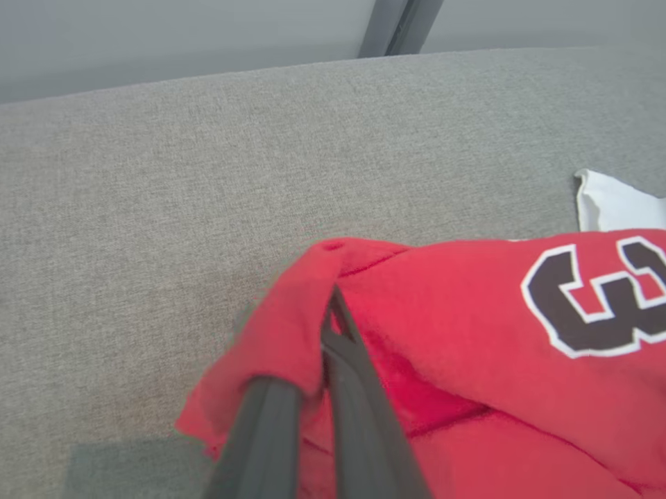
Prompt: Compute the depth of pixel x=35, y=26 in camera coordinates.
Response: In this image, the depth of pixel x=35, y=26 is roughly 351 mm.

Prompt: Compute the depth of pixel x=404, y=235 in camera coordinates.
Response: In this image, the depth of pixel x=404, y=235 is roughly 209 mm.

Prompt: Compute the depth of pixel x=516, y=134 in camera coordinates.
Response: In this image, the depth of pixel x=516, y=134 is roughly 268 mm.

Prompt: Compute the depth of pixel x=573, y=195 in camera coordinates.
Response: In this image, the depth of pixel x=573, y=195 is roughly 253 mm.

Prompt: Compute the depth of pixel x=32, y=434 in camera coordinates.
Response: In this image, the depth of pixel x=32, y=434 is roughly 137 mm.

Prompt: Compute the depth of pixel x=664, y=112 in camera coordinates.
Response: In this image, the depth of pixel x=664, y=112 is roughly 334 mm.

